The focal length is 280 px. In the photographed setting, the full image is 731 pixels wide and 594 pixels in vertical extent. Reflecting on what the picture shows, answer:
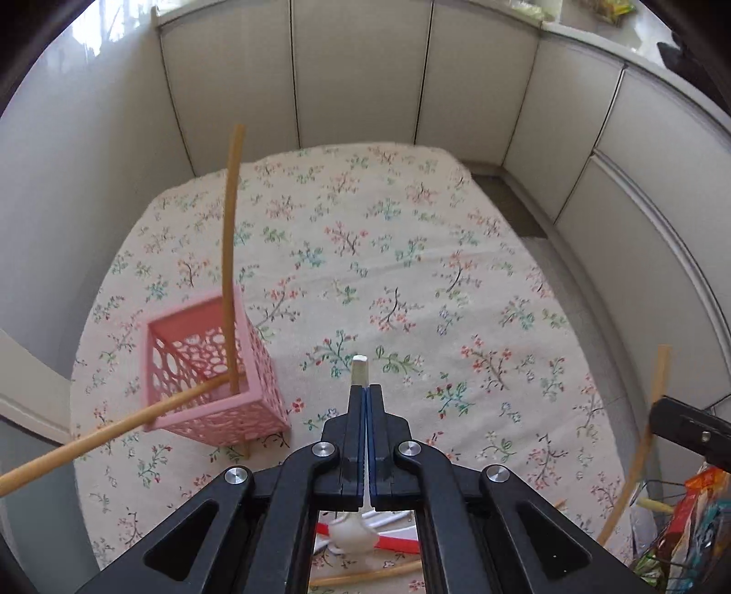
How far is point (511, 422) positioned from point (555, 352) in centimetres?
10.0

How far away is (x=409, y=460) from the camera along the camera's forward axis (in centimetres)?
7.2

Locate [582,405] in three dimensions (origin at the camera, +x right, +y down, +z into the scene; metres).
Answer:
(0.230, 0.090, 0.226)

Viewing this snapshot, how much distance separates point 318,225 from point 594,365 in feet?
2.57

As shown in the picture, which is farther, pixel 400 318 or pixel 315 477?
pixel 400 318

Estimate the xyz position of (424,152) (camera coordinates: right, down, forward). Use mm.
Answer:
(108, -315, 454)

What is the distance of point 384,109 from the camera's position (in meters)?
0.73

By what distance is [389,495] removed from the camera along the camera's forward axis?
2.51 inches

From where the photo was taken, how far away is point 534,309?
0.934 ft

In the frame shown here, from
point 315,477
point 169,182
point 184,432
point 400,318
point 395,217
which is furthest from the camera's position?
point 169,182

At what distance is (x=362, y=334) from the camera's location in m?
0.26

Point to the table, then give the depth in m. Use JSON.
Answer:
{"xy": [457, 297], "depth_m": 0.291}

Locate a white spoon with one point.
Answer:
(360, 373)

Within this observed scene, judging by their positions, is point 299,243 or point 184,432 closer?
point 184,432

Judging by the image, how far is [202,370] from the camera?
0.694ft

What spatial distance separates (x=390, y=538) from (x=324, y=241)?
0.32 meters

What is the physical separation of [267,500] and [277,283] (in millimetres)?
261

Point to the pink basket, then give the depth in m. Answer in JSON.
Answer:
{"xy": [252, 397], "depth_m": 0.130}

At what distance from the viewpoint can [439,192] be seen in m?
0.39

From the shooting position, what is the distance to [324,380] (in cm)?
24.0
